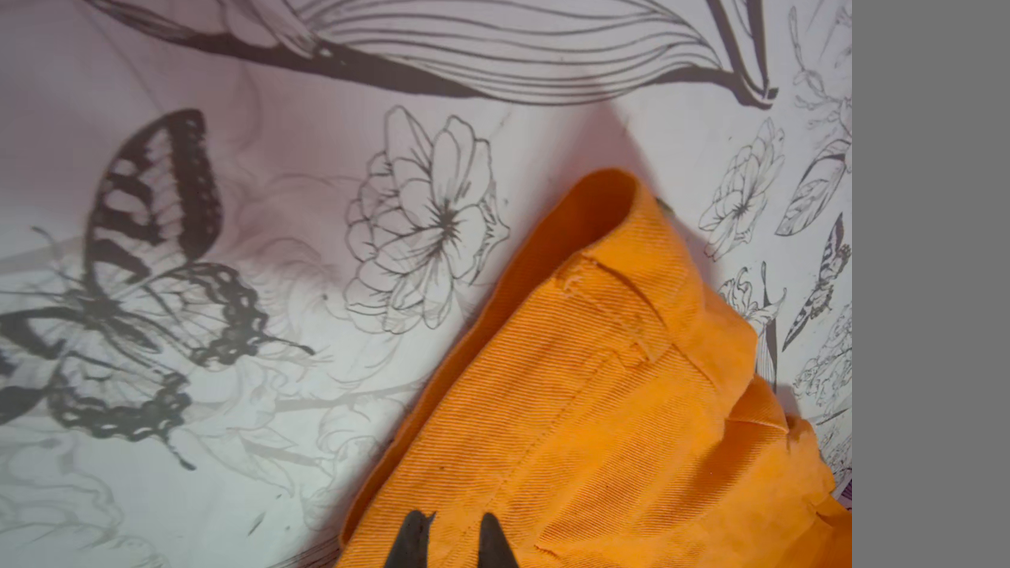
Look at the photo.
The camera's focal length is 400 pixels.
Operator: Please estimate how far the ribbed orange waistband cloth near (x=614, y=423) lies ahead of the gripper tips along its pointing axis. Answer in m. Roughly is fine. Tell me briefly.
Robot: 0.07 m ahead.
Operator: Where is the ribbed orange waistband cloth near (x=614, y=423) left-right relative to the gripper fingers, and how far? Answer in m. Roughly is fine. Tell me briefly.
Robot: Maybe 0.07 m right.
